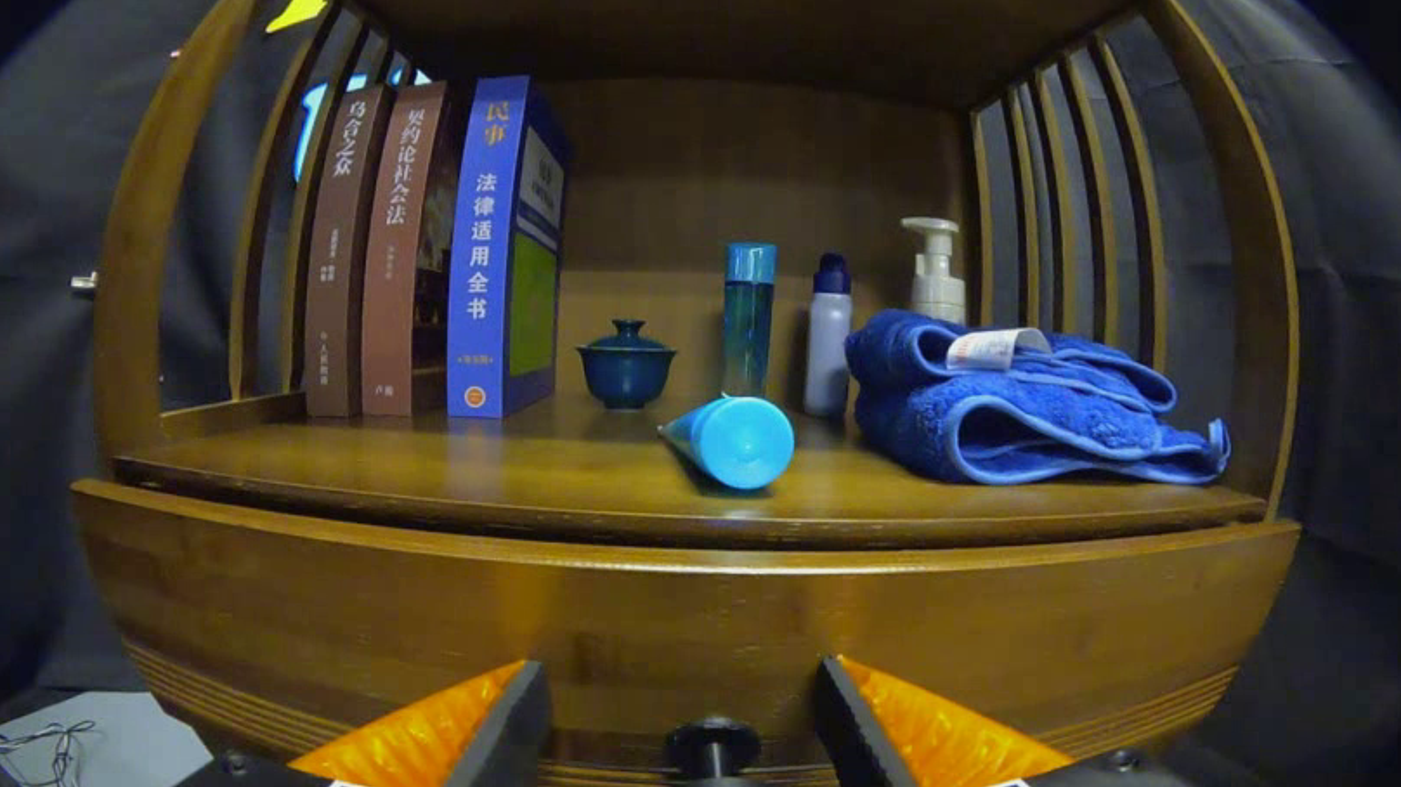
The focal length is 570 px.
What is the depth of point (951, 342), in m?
0.23
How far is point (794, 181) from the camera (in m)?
0.45
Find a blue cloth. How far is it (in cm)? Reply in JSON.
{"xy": [1042, 420], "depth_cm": 19.5}
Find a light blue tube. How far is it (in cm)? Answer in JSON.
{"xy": [725, 437], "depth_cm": 18.1}
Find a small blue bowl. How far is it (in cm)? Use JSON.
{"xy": [626, 359], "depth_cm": 37.7}
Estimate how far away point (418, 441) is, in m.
0.25
